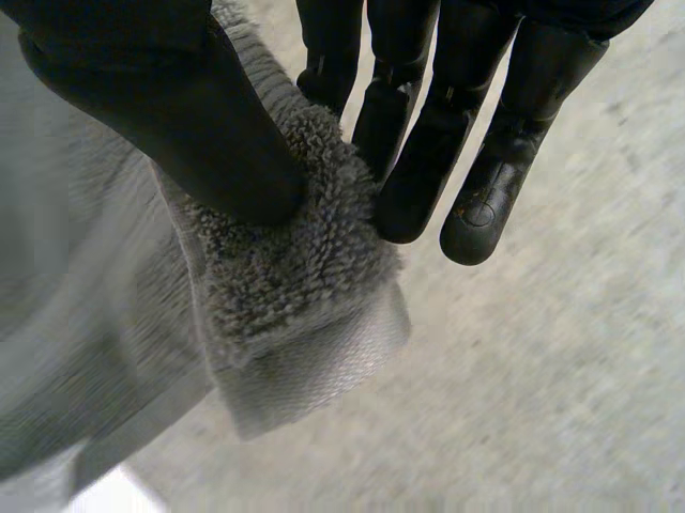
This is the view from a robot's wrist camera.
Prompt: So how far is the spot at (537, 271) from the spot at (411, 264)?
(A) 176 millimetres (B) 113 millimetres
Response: (A)

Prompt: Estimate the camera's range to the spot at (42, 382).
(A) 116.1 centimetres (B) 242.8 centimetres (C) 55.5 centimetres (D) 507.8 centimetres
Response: (C)

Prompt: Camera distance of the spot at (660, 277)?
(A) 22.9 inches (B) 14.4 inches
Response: (A)

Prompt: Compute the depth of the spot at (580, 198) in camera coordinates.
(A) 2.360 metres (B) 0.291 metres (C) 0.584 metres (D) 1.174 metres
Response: (C)

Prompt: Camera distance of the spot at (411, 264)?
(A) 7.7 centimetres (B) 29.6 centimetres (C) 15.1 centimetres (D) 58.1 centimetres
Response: (D)

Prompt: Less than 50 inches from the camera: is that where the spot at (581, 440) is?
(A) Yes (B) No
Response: (A)

